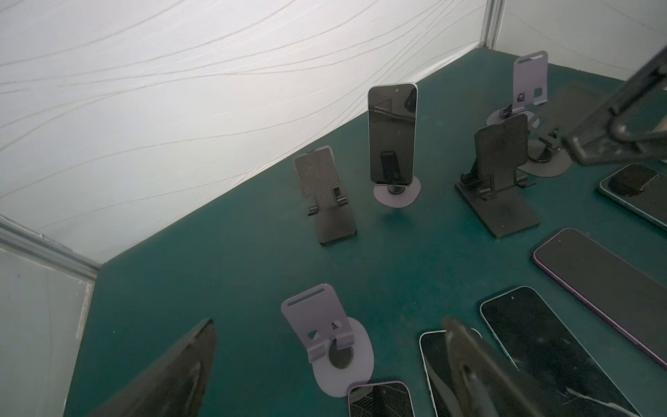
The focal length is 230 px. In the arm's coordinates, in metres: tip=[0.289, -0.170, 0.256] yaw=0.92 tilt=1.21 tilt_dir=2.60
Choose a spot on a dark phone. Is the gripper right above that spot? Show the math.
Dark phone: pixel (603, 294)
Spot straight below the gripper: (384, 391)
Offset right in the image ≈ 0.261 m
Offset up in the image ≈ 0.075 m
Image right, in the arm's axes = (cos(yaw), sin(yaw)) = (cos(0.92), sin(0.92)) = (0.606, 0.796)
Image up, in the arm's axes = (-sin(yaw), cos(yaw)) = (-0.796, 0.606)
Move = offset right · image right + offset up · image up = 0.261 · (0.606, 0.796) + 0.075 · (-0.796, 0.606) = (0.098, 0.253) m
Goal = tip + move = (0.289, -0.170) + (0.098, 0.253) = (0.387, 0.083) m
Distance to move = √(0.098² + 0.253²) = 0.271 m
Lined up (within 0.02 m)? 0.271 ≥ 0.02, so no
